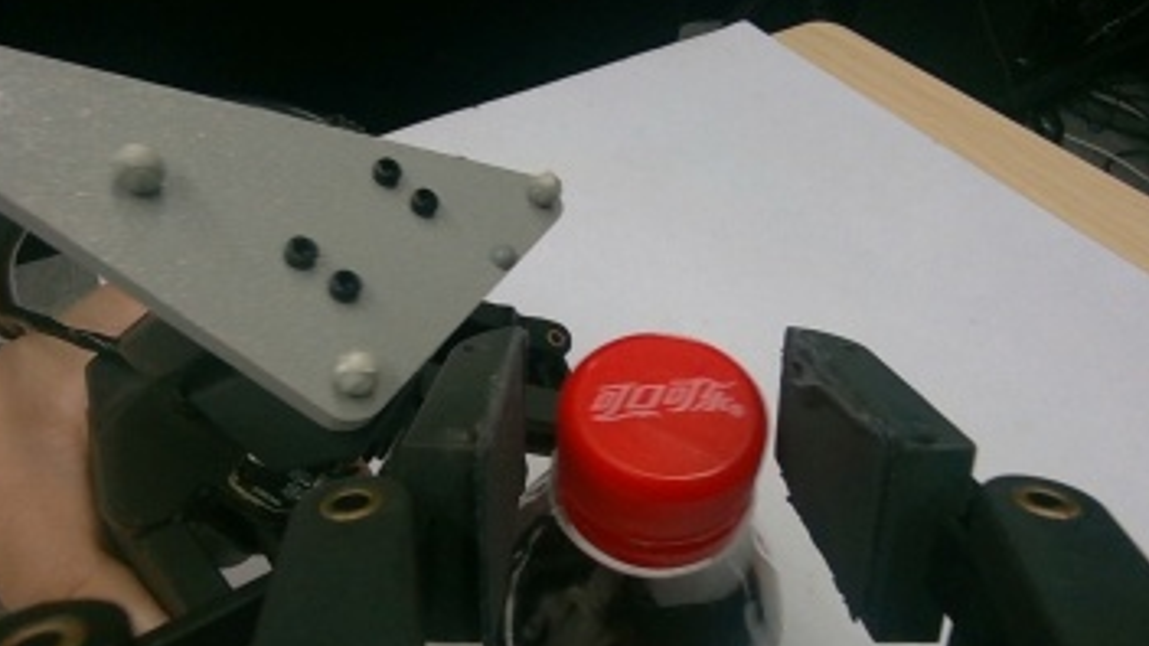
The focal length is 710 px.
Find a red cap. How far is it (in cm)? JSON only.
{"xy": [657, 432], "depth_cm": 9.2}
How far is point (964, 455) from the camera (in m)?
0.071
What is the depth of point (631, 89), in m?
0.512
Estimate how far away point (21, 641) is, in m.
0.053
